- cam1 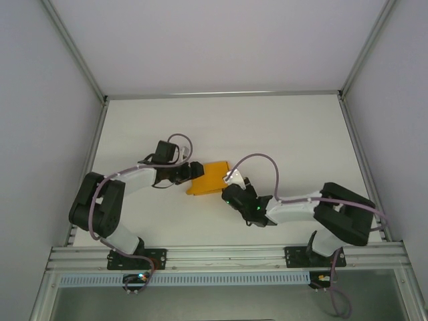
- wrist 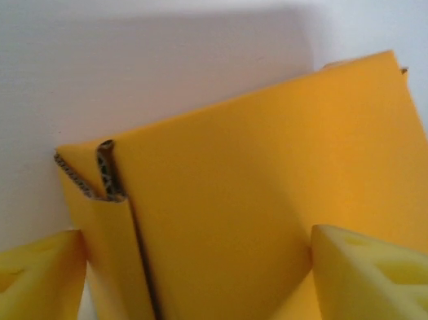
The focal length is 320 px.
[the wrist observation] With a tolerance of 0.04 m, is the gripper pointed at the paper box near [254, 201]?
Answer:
Yep
